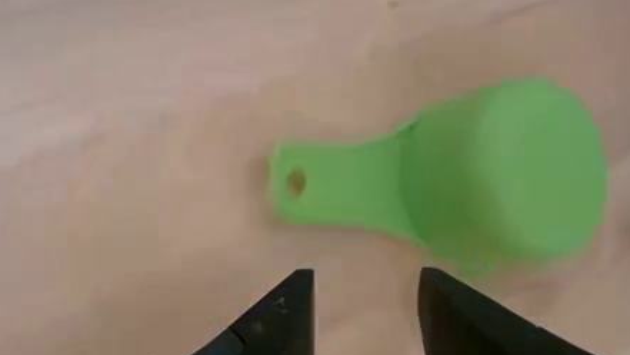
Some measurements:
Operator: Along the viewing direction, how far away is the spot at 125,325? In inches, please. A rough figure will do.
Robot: Roughly 6 in.
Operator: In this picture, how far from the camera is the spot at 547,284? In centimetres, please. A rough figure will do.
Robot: About 23 cm.
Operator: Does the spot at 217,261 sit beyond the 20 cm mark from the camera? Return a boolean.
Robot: False
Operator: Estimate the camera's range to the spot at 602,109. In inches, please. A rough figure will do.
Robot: That's 10 in.
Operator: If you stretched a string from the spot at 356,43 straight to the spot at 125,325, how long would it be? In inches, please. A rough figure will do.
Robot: approx 6 in
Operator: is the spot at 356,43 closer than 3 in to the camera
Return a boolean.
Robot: False
